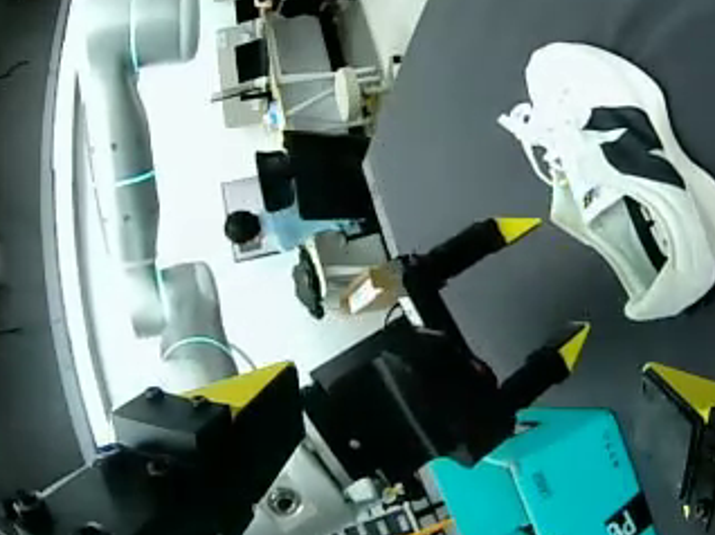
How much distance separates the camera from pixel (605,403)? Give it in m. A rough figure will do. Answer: 0.53m
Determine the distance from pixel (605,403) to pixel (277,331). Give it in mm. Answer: 2992mm
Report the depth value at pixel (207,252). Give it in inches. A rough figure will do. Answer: 134in
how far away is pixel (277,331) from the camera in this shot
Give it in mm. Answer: 3375mm
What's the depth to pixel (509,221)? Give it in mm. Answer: 293mm
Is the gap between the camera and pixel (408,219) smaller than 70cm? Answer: nope
